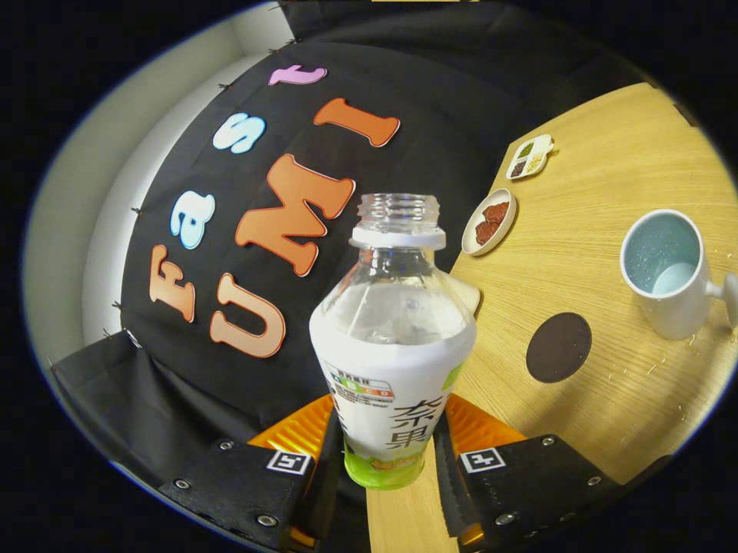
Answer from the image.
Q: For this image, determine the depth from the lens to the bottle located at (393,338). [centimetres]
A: The bottle located at (393,338) sits about 7.2 cm away.
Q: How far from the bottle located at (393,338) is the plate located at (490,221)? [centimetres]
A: That's roughly 58.8 cm.
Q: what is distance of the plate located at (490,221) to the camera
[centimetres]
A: I'd say 55.4 cm.
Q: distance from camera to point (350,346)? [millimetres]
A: Maybe 72 mm.
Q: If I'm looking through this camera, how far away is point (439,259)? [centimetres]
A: The camera is 71.0 cm from point (439,259).
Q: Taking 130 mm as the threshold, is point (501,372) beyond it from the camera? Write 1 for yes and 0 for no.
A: 1
